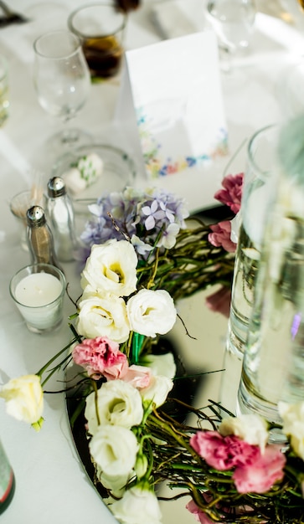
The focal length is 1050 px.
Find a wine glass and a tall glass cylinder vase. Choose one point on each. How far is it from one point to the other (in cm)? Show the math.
Wine glass: at (62, 82), depth: about 127.5 cm
Tall glass cylinder vase: at (248, 253), depth: about 95.5 cm
Offset in the image plane: about 28.7 cm
Depth offset = 127.5 - 95.5 = 32.0 cm
Straight-line distance = sqrt(offset in the image plane^2 + depth offset^2) = sqrt(28.7^2 + 32.0^2) = 43.0 cm
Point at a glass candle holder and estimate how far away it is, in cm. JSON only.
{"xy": [39, 296], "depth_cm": 107.9}
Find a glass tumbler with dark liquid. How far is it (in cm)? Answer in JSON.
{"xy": [100, 37], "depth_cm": 138.0}
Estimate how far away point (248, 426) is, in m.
0.882
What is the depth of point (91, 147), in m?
1.309
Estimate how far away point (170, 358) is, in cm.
107.6
